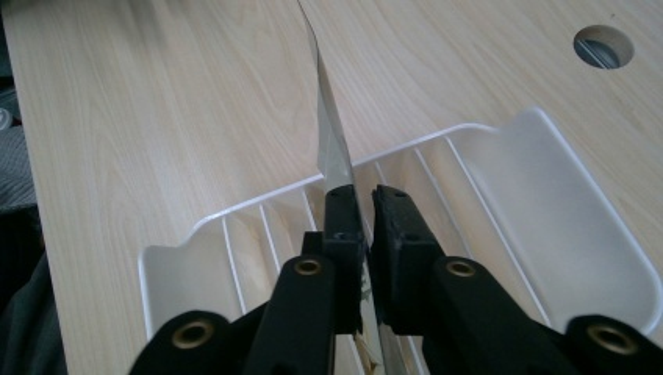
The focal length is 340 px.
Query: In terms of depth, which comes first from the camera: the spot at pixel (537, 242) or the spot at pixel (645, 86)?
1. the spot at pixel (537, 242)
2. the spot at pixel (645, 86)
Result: 1. the spot at pixel (537, 242)
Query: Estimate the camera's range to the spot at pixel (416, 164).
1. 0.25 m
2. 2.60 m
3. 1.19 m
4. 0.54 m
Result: 1. 0.25 m
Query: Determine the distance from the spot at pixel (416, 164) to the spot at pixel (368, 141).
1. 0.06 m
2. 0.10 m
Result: 1. 0.06 m
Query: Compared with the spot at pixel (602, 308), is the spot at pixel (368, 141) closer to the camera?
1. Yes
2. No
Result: 2. No
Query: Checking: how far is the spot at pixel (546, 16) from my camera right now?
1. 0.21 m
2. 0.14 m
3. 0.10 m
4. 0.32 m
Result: 4. 0.32 m
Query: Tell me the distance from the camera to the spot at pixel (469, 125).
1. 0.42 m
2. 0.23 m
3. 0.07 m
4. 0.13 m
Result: 2. 0.23 m
